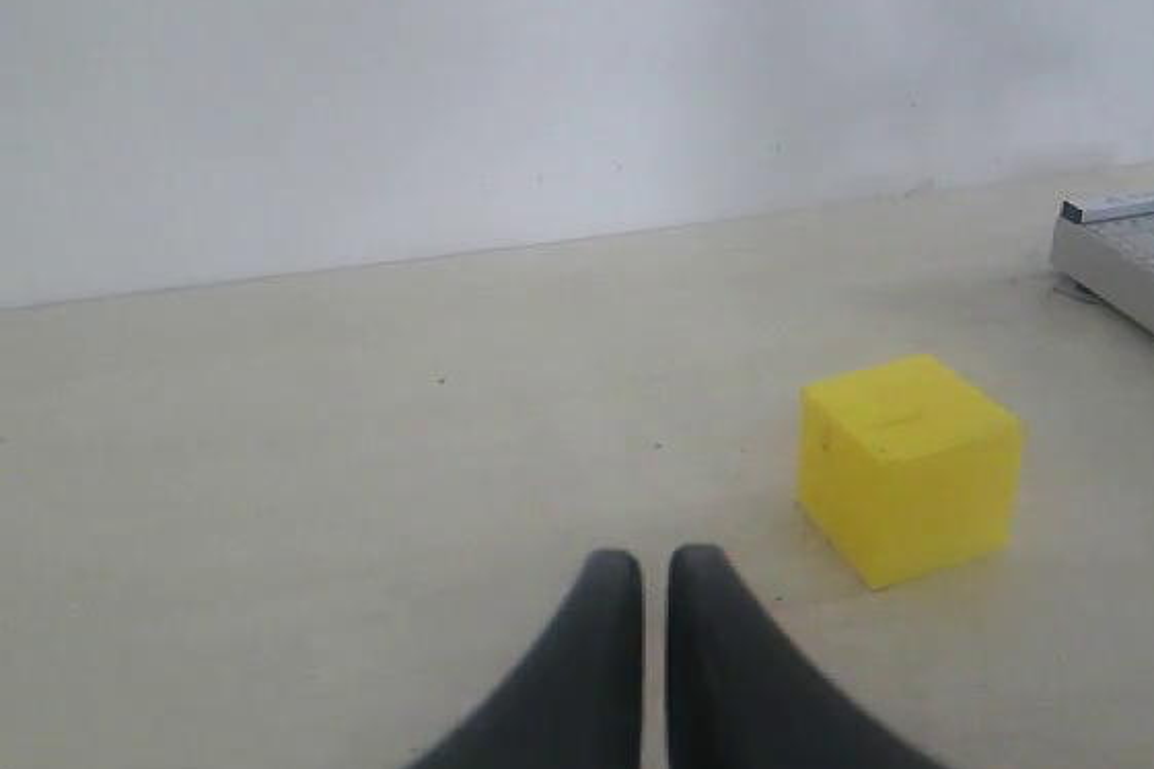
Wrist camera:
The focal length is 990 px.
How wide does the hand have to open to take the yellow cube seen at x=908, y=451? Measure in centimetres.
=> 9.2 centimetres
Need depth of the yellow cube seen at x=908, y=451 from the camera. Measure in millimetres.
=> Looks like 362 millimetres.
